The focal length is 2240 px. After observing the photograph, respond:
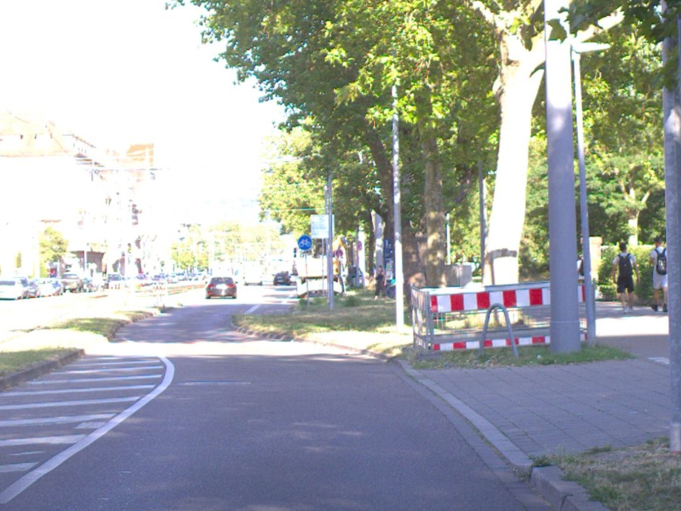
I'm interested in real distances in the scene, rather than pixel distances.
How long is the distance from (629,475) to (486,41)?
30.7 meters

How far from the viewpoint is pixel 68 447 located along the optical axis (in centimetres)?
1748

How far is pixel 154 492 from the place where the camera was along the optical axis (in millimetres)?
13622

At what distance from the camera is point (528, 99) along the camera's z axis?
132 feet

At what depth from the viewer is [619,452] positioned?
1586 centimetres

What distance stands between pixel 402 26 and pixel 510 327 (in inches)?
333

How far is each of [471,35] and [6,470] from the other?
96.6 ft

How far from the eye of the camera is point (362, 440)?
713 inches

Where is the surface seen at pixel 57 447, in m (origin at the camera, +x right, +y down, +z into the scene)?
(-2.21, 1.49, 17.58)

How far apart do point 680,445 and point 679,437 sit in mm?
1000

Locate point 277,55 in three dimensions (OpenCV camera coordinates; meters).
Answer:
(-1.70, -5.41, 61.20)

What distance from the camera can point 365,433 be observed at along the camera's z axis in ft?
62.6

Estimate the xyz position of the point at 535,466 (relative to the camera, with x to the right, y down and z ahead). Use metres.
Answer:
(1.36, 1.46, 15.68)

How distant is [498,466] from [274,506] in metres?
3.13

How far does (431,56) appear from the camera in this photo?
43.5m

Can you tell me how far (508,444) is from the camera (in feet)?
58.4

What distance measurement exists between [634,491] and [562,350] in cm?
1911

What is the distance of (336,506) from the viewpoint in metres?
12.8
